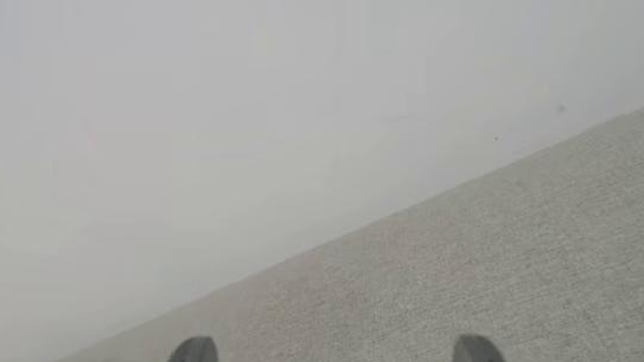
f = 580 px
If you measured straight from the surface at [48, 243] to the surface at [211, 129] with a ruler, what would you get? Measure in cm. Just the number.
25
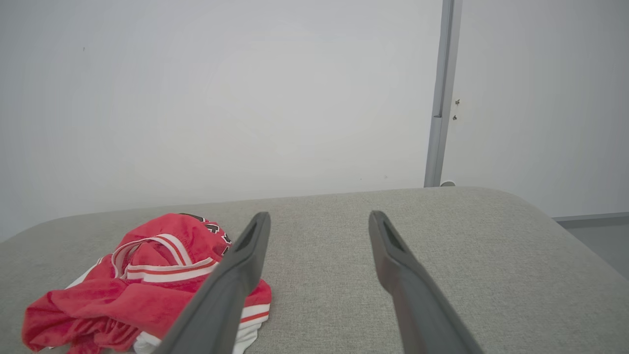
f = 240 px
If you measured straight from the surface at [561, 126] to the garment near [148, 280] with a ruler, what would you get? Measure in cm. Just the number.
100
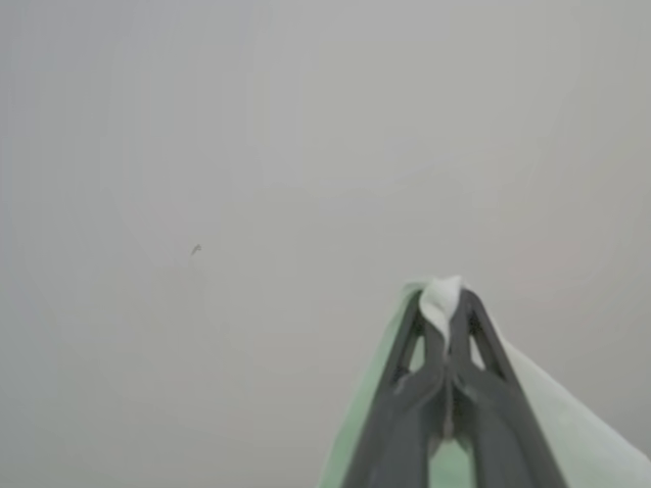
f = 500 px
If you measured straight from the surface at [369, 280] to the surface at [636, 67] with a ruler, what would you get? Measure in cm. Just the number.
28
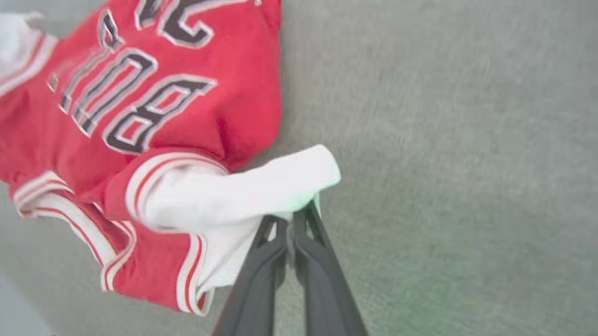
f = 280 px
If you measured straight from the surface at [285, 35] to the garment near [162, 95] with a ruler, what would you get? Measure in cm. Just the number.
10
